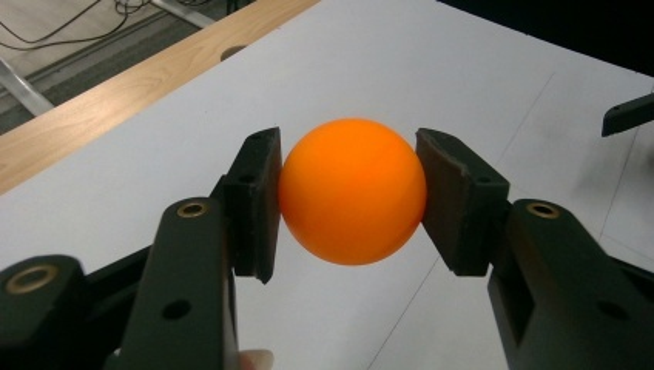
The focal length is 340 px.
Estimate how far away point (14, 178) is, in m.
0.306
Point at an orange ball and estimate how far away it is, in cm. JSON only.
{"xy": [352, 185], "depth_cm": 9.0}
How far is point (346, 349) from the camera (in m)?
0.209
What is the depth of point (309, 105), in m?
0.338
